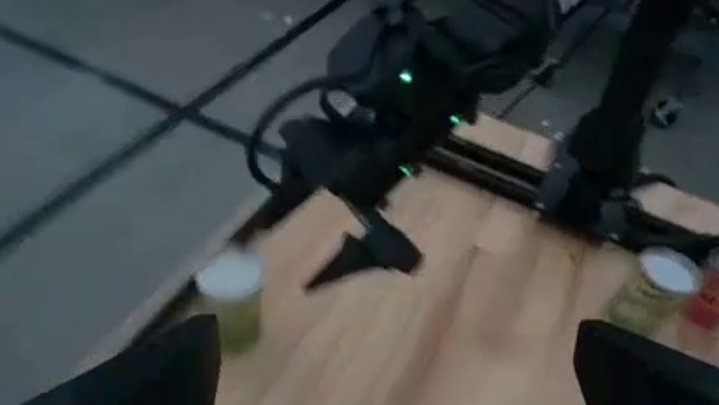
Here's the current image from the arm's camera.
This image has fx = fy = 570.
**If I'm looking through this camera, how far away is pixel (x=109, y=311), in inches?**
66.1 inches.

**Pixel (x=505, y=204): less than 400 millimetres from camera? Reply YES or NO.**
NO.

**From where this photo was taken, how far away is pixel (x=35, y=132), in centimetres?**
Pixel (x=35, y=132) sits about 225.5 centimetres away.

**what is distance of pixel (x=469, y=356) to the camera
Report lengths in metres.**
0.628 metres or so.

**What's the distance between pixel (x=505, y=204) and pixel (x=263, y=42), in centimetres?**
I'd say 233.8 centimetres.

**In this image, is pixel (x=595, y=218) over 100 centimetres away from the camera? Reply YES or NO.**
NO.

